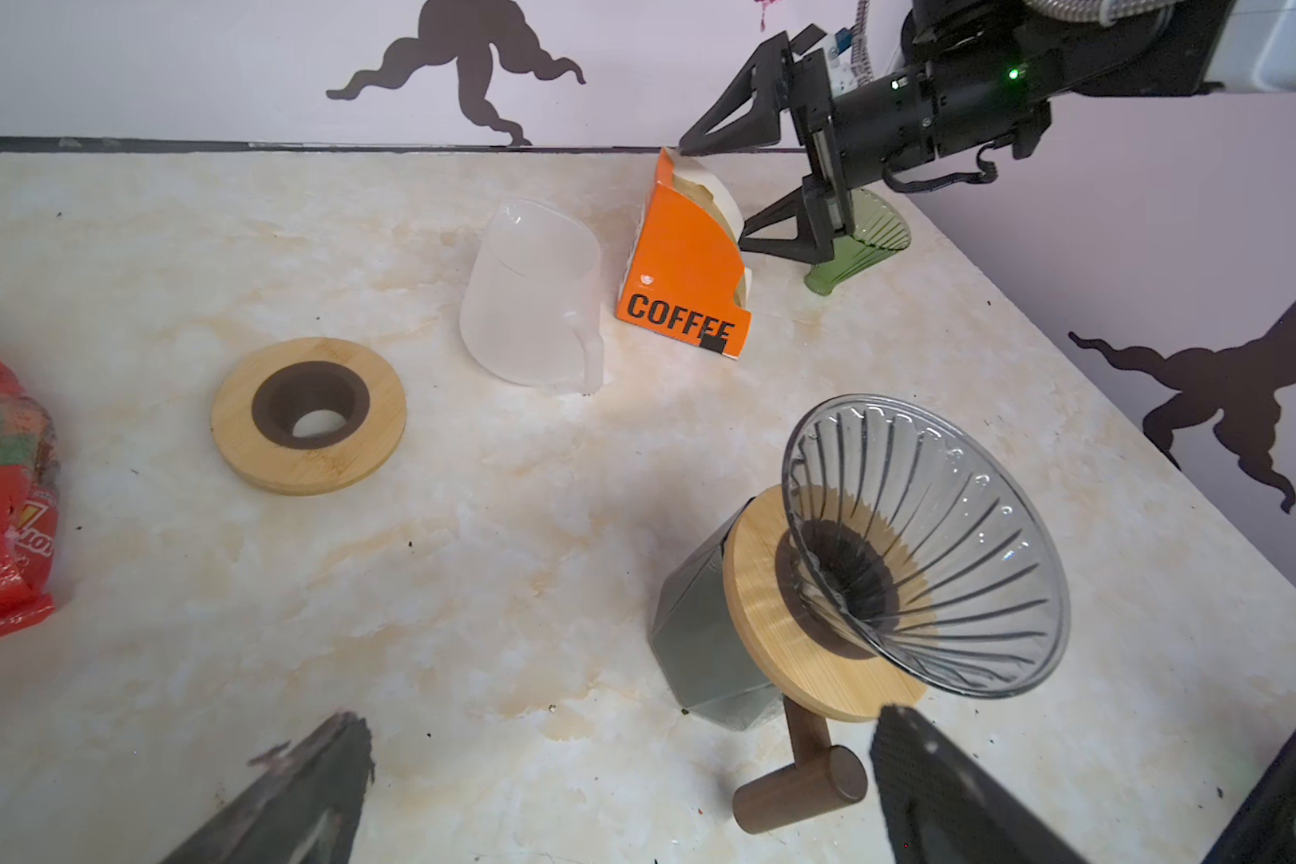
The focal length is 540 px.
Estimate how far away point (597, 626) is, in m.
0.310
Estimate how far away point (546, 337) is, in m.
0.351
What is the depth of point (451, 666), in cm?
27.9
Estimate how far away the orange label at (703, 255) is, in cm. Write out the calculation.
True span ≈ 8.2 cm
Edges: (638, 237), (743, 267)
Span in pixels = √((743 − 638)² + (267 − 237)²) = 109 px
Distance = focal length × true span ÷ span in pixels = 540 × 8.2 ÷ 109 = 40.6 cm
